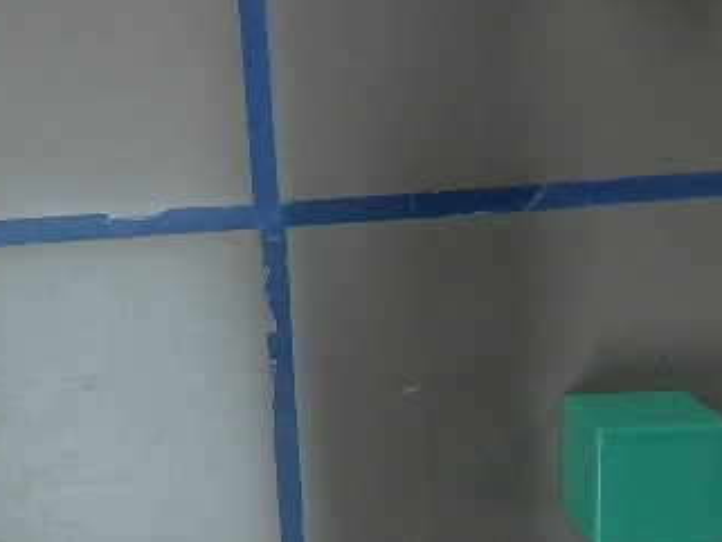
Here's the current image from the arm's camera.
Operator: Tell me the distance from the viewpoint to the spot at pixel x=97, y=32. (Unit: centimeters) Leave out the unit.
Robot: 39.4
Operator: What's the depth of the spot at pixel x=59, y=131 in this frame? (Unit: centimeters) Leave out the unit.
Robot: 39.8
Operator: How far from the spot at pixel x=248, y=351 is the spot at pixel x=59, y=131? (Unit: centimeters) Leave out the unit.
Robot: 11.2
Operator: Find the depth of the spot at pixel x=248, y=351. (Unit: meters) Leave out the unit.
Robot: 0.415
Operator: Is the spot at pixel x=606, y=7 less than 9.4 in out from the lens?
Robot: No.
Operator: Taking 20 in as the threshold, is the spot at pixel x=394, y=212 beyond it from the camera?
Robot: No.
